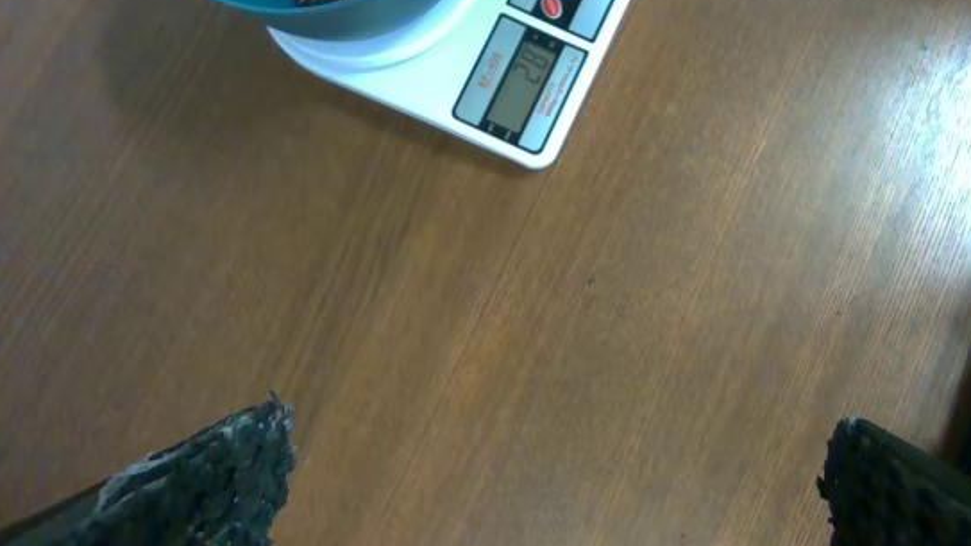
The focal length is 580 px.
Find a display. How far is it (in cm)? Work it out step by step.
Position in the image: (521, 88)
Edges: (503, 125), (542, 47)
Apparent size = √((542 - 503)² + (125 - 47)²) = 87 px
Physical size ≈ 5.1 cm
Distance from the camera = focal length × physical size / apparent size = 580 × 5.1 / 87 = 34.0 cm
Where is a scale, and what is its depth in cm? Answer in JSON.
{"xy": [485, 68], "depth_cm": 33.0}
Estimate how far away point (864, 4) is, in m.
0.343
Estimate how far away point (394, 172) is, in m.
0.346
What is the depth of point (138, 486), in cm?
6.6
